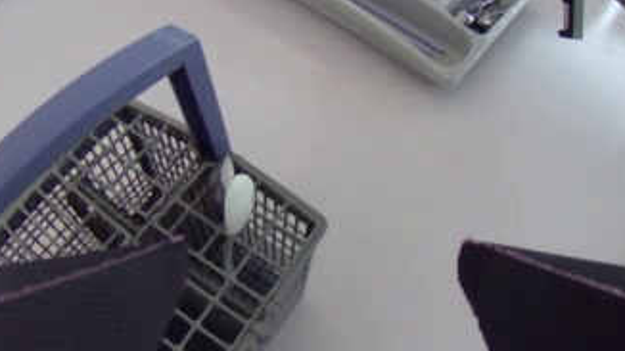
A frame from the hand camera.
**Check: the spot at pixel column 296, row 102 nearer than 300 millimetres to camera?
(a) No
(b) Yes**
(a) No

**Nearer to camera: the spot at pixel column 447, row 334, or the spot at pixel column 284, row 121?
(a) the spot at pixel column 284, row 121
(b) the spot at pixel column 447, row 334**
(b) the spot at pixel column 447, row 334

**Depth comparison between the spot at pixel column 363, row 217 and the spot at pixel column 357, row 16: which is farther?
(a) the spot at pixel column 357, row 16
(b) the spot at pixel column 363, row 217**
(a) the spot at pixel column 357, row 16

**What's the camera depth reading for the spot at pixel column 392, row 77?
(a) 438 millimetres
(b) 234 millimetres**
(a) 438 millimetres

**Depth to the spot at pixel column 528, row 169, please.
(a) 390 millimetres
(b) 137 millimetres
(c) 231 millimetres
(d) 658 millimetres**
(a) 390 millimetres

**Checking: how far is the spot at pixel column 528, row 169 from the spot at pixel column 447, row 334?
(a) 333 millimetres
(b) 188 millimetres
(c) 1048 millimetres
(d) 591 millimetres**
(b) 188 millimetres

